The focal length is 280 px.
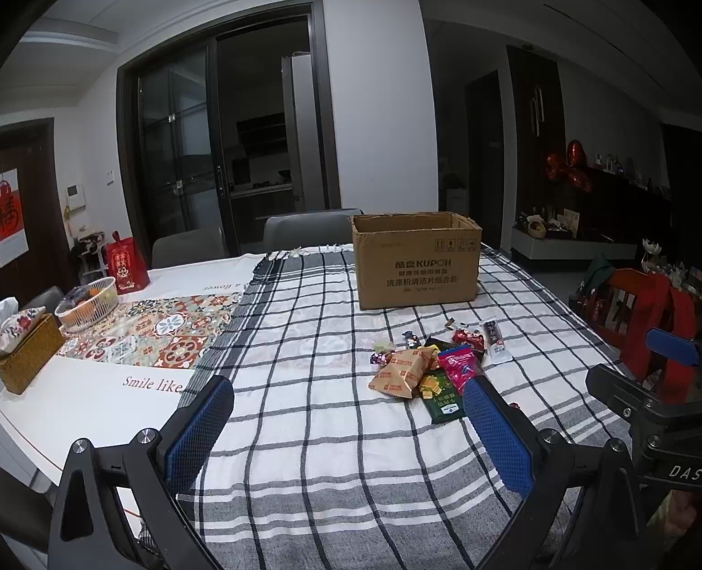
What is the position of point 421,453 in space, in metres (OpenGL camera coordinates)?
(0.076, -0.178, -0.248)

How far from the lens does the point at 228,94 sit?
2915 mm

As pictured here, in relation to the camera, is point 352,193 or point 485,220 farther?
point 485,220

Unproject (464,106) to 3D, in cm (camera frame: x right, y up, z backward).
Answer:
(153.0, 242.7, -296.4)

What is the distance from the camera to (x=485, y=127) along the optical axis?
2.617 metres

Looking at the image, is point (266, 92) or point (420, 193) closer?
point (420, 193)

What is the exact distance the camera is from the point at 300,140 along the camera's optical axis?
5.340 feet

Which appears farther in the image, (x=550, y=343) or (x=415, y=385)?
(x=550, y=343)

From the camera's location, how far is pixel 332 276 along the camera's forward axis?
691 mm

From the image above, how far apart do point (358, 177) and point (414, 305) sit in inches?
48.37

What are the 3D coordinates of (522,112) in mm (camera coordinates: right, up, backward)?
(1623, 1662, -1896)

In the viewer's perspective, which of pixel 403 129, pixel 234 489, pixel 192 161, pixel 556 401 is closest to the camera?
pixel 234 489

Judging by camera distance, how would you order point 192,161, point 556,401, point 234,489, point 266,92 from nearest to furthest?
point 234,489 → point 556,401 → point 192,161 → point 266,92

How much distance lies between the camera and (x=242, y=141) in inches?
130.31

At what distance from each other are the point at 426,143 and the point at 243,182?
310.0 centimetres

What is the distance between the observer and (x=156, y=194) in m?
1.608

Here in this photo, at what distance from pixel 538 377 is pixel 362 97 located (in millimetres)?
1595

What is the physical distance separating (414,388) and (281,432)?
17.5cm

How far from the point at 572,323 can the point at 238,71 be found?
4043 millimetres

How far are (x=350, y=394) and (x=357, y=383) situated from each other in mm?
22

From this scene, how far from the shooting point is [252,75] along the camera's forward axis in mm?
2734

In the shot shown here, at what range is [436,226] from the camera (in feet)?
1.966

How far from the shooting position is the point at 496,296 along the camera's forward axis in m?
0.534
